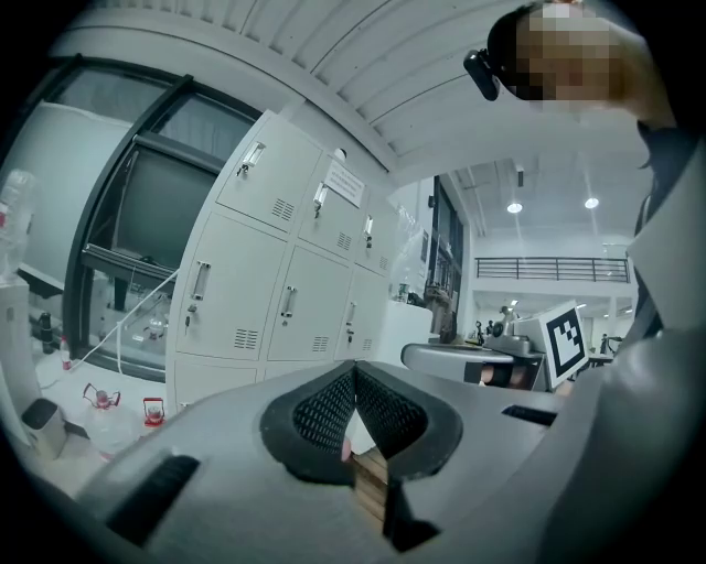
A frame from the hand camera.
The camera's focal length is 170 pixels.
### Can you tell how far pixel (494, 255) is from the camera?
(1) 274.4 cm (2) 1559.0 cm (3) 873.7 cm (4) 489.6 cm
4

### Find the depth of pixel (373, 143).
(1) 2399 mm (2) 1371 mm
2

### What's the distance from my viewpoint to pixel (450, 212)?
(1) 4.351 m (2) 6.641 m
1

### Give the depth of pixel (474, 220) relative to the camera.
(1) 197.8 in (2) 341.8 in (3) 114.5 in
1

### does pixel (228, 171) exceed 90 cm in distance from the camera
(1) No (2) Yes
1

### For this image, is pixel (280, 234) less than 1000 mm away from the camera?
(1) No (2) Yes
2

